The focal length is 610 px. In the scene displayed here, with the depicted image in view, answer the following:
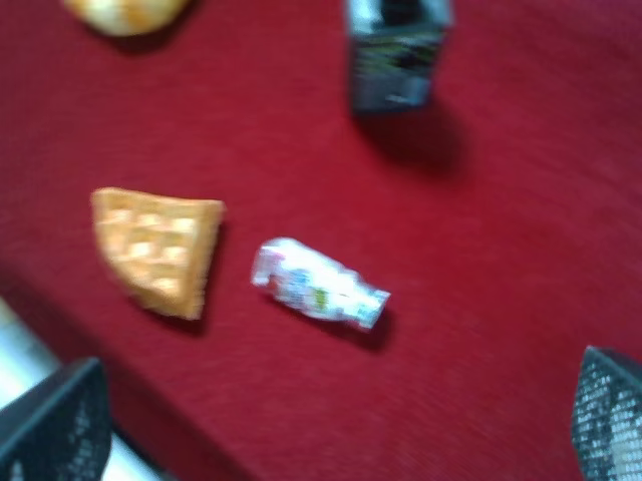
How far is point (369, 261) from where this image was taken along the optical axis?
0.436 m

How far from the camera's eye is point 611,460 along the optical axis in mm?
115

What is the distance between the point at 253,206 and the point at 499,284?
0.606 ft

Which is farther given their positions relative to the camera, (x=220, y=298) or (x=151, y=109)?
(x=151, y=109)

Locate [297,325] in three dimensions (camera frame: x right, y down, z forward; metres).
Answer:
(-0.018, 0.058, 0.421)

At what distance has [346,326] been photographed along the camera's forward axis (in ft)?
1.376

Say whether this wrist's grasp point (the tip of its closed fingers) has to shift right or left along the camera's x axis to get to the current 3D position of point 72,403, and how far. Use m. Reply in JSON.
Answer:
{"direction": "left", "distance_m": 0.047}

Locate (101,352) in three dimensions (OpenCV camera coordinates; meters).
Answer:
(-0.153, 0.077, 0.425)

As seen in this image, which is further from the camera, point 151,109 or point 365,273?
point 151,109

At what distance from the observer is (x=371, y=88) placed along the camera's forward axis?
437mm

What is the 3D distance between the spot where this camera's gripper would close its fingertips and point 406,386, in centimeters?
29.7

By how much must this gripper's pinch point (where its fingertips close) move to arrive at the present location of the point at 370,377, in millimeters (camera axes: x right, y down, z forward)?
(29, 61, 287)

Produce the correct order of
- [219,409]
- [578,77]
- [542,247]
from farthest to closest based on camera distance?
1. [578,77]
2. [542,247]
3. [219,409]

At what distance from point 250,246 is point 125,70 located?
187 millimetres

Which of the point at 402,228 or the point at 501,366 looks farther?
the point at 402,228

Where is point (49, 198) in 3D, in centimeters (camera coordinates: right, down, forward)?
(-20.5, -3.1, 46.2)

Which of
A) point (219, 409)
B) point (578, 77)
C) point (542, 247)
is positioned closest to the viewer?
point (219, 409)

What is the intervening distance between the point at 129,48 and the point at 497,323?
1.185 ft

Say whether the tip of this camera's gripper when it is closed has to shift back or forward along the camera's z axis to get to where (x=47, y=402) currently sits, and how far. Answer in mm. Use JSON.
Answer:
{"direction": "back", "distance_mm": 21}

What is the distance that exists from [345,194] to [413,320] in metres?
0.106

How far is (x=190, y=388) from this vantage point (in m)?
0.410

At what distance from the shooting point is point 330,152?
467 mm

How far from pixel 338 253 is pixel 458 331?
9.9 cm

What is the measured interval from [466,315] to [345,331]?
84 millimetres

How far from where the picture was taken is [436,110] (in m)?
0.475

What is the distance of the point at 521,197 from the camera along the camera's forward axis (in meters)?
0.448

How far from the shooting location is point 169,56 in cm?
50.3
